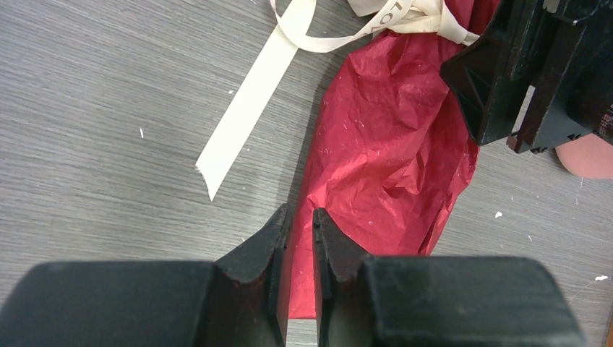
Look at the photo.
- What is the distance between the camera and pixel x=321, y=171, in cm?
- 22.9 centimeters.
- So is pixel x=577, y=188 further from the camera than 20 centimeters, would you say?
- Yes.
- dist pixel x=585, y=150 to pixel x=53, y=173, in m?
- 0.490 meters.
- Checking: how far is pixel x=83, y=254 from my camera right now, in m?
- 0.209 meters.
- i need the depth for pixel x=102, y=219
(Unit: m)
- 0.211 meters.
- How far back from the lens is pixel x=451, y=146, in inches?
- 9.9 inches.
